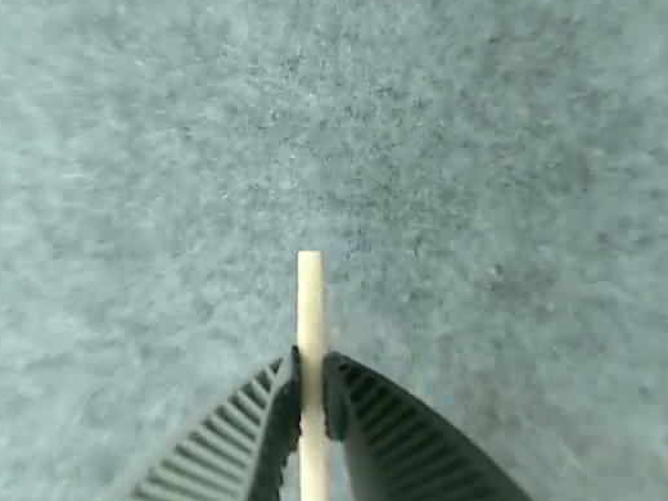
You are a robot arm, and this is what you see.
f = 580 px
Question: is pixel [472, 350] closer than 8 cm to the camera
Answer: no

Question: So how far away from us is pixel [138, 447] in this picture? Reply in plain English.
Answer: The z-distance from the camera to pixel [138, 447] is 19.9 cm.

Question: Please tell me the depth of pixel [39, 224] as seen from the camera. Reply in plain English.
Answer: The distance from the camera to pixel [39, 224] is 19.3 cm.

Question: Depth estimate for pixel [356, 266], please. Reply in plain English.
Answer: From the lens, pixel [356, 266] is about 19.8 cm away.

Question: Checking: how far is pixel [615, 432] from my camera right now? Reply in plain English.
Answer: Pixel [615, 432] has a depth from the camera of 20.4 cm.

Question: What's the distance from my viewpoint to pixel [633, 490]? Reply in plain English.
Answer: The depth at pixel [633, 490] is 20.6 cm.

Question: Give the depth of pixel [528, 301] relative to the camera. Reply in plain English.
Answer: From the lens, pixel [528, 301] is about 20.0 cm away.

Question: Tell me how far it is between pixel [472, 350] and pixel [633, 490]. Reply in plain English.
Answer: The actual distance between pixel [472, 350] and pixel [633, 490] is close to 8.0 cm.

